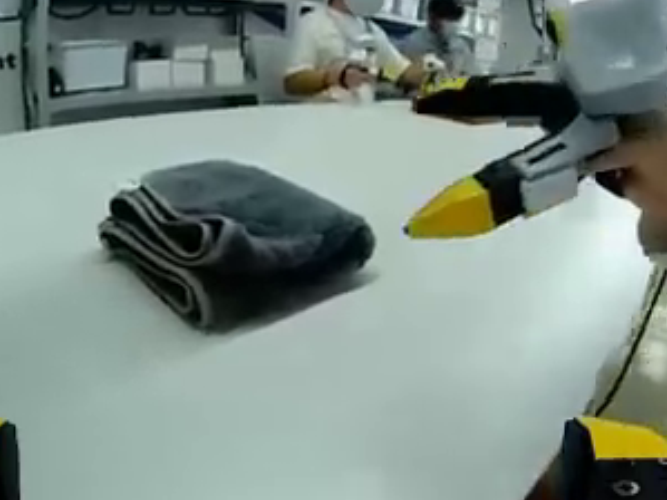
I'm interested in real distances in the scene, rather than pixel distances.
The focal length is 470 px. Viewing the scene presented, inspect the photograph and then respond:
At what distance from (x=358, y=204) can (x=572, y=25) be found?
39.2cm

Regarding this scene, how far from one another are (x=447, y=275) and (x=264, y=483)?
0.894 ft

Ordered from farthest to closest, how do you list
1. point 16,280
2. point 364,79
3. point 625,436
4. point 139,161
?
1. point 364,79
2. point 139,161
3. point 16,280
4. point 625,436

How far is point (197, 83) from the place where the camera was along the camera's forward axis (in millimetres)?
2649

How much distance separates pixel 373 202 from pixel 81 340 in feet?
1.339

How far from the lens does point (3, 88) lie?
206.1 cm

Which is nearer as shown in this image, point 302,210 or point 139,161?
point 302,210

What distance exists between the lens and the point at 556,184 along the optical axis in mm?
238

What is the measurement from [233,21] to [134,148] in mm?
2690

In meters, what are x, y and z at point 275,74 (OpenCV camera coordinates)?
(-0.234, -0.730, 1.872)

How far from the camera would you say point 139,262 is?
0.367 metres

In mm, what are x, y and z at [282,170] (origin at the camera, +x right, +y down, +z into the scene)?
(-78, -121, 717)

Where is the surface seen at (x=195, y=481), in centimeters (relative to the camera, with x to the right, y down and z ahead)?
(-6.3, 11.1, 19.9)

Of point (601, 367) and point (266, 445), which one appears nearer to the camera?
point (266, 445)

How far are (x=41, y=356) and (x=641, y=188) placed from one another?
406 mm

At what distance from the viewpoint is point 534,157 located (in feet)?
0.810

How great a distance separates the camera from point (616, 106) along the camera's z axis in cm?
22.4

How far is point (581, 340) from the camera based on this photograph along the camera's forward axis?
1.098 feet

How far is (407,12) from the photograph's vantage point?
3455 millimetres

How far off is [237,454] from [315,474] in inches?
1.59

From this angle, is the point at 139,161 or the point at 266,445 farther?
the point at 139,161

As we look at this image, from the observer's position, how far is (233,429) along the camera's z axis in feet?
0.770

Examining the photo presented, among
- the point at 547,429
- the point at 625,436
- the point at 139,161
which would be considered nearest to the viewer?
the point at 625,436
